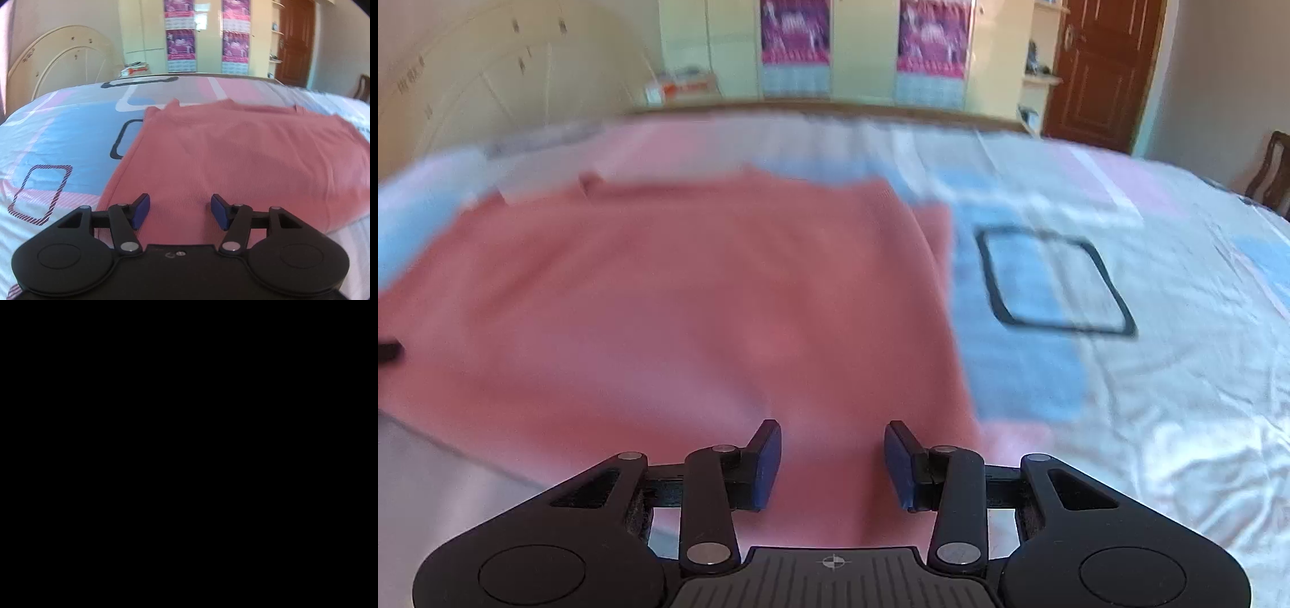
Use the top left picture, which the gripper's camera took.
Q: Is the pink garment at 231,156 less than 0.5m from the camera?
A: yes
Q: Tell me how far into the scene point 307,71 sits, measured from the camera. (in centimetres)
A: 238.6
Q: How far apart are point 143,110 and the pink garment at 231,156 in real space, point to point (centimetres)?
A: 20.9
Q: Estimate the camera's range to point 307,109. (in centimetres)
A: 32.7
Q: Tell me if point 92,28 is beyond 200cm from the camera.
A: no
